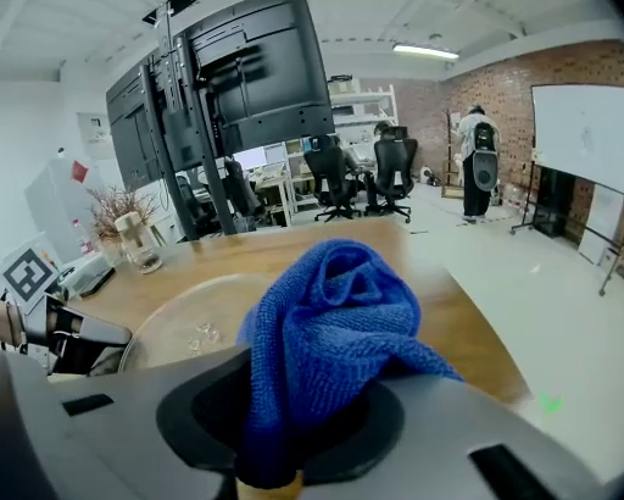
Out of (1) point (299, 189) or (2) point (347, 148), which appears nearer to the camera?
(2) point (347, 148)

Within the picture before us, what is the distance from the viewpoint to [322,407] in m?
0.068

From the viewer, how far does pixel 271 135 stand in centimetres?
58.6

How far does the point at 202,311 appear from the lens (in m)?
0.231

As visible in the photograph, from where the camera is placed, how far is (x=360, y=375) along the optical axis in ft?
0.223

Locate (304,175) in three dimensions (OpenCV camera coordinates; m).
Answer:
(-0.113, -1.230, 2.907)

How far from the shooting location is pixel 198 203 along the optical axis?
7.900 ft

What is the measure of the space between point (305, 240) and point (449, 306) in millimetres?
291

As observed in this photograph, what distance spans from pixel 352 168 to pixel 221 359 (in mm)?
2476

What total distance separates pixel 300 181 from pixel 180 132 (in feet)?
9.058

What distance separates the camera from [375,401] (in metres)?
0.062

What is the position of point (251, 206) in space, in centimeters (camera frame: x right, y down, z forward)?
(-62.6, -45.9, 183.4)

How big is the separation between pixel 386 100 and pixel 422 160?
1.603 m

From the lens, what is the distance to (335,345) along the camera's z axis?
74 mm

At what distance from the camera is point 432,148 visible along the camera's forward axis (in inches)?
130.36

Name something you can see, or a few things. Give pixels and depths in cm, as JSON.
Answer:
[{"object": "plate", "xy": [187, 317], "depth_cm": 22.2}, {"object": "cloth", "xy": [323, 322], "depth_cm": 9.1}]

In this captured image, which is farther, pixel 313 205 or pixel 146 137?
pixel 313 205

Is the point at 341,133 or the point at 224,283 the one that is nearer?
the point at 224,283
